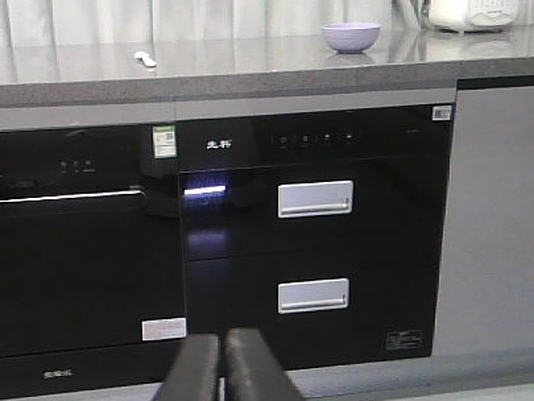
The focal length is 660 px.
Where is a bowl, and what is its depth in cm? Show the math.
Location: (354, 37)
Edge pixels: (323, 37), (376, 37)
Span in pixels = 376 - 323 = 53 px
True span ≈ 11.4 cm
Distance = focal length × true span / span in pixels = 660 × 11.4 / 53 = 142.0 cm
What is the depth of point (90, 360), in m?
1.485
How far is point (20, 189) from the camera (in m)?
1.319
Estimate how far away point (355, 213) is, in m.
1.442
